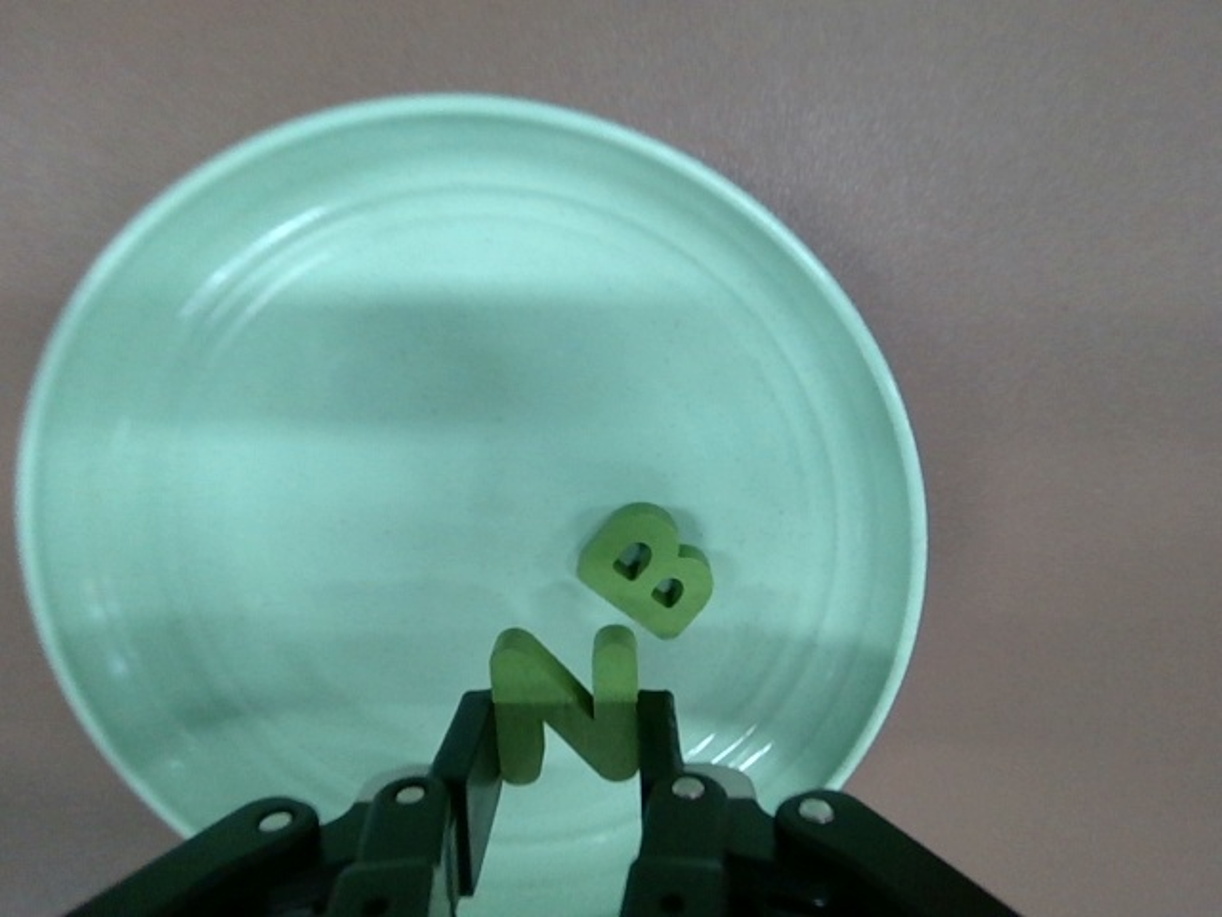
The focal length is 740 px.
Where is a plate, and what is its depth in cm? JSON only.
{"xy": [350, 396], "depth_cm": 17.2}
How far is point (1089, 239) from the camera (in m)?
0.17
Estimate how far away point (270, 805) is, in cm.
11.0
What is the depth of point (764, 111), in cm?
16.0
